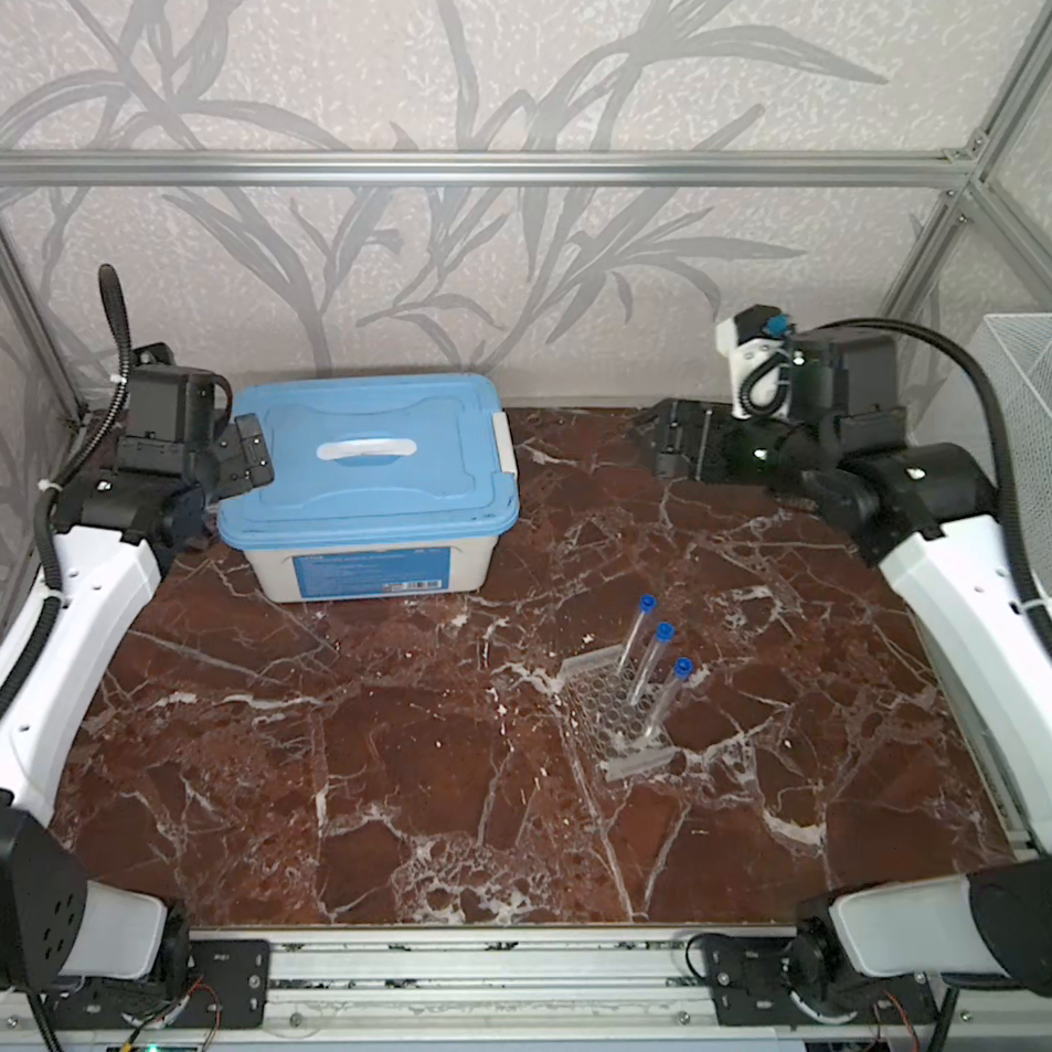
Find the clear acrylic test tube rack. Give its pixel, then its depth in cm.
(631, 740), 89.9 cm
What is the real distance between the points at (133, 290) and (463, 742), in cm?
74.0
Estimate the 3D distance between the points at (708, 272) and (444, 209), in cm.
37.7
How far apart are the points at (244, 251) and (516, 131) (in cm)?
38.1
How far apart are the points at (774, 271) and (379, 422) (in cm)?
59.0
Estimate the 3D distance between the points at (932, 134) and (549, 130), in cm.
45.2
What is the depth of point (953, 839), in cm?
84.3
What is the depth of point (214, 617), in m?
1.011
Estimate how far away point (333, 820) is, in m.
0.852
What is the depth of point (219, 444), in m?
0.731
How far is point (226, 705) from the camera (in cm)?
93.3
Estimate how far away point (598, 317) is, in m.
1.173
